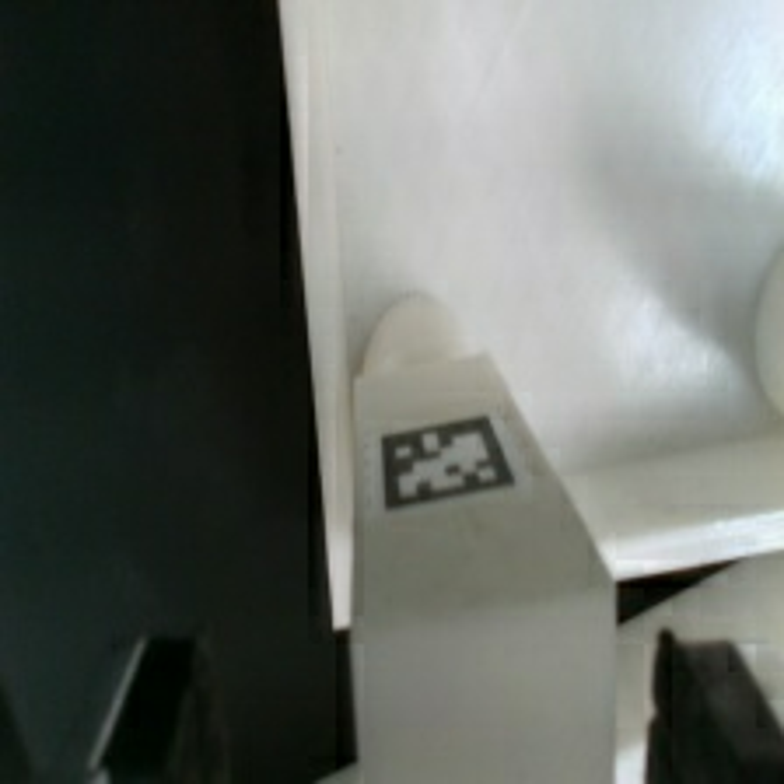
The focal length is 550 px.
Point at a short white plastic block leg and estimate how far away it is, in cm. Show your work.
Position in the image: (484, 638)
Edges: (358, 570), (603, 570)
Apparent span = 603 - 358 = 245 px
True span ≈ 3.0 cm
Distance = focal length · true span / apparent span = 550 · 3.0 / 245 = 6.7 cm
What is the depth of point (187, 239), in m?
0.15
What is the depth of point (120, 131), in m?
0.15
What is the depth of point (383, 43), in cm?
14.2
